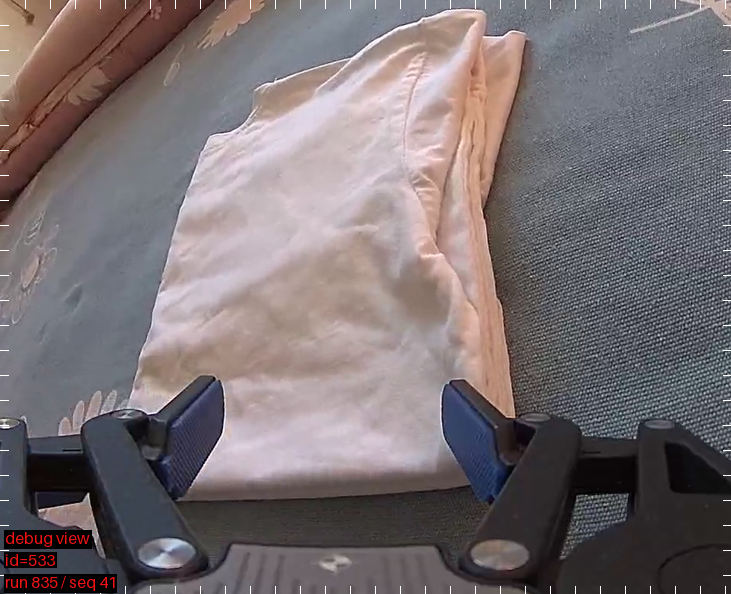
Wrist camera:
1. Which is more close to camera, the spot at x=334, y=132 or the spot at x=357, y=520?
spot at x=357, y=520
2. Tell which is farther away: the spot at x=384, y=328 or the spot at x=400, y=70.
spot at x=400, y=70
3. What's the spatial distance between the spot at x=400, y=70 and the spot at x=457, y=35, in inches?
1.5
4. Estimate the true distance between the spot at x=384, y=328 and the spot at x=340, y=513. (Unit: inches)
2.8
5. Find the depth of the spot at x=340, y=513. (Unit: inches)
8.0
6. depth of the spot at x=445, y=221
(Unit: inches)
8.4
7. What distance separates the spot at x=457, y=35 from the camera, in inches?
10.7
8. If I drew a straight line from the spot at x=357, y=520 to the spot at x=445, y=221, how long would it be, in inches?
4.6
